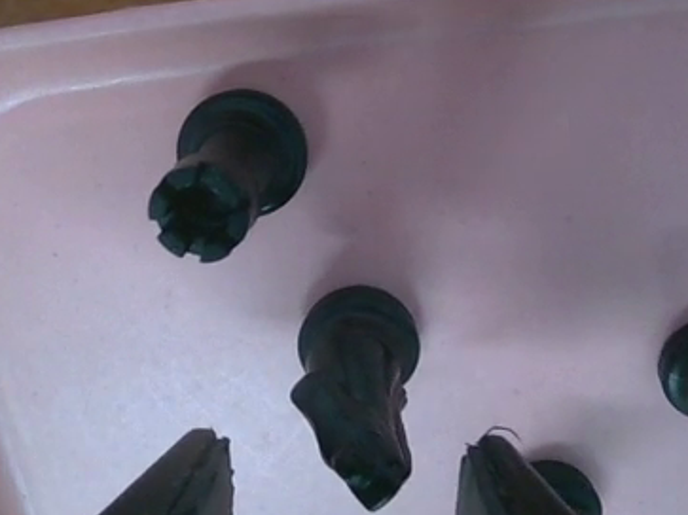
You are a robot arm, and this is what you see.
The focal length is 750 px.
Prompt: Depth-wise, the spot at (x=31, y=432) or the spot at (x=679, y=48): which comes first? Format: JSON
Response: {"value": "spot at (x=679, y=48)"}

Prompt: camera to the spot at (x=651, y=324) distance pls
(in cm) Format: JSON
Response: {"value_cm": 11}

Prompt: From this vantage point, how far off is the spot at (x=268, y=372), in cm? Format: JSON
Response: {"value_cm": 12}

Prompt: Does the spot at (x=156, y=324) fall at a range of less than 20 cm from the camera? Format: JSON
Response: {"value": true}

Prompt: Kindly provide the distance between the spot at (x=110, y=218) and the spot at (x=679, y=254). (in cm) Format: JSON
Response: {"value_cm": 8}

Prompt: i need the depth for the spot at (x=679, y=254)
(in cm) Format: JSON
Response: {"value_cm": 10}

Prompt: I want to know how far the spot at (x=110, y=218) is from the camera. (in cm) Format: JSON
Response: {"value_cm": 11}

